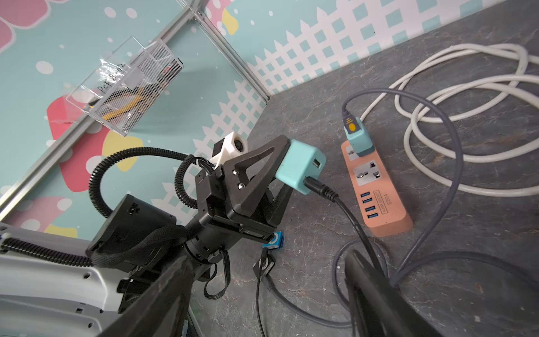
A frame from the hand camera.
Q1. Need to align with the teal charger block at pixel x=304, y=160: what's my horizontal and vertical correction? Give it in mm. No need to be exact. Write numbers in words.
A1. thirty-four millimetres right, then fourteen millimetres up

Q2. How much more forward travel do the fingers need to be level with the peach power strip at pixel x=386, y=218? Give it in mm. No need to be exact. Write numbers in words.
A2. one hundred twenty millimetres

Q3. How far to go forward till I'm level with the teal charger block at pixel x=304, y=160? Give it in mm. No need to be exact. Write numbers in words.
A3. ninety-one millimetres

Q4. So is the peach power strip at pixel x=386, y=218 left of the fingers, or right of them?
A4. right

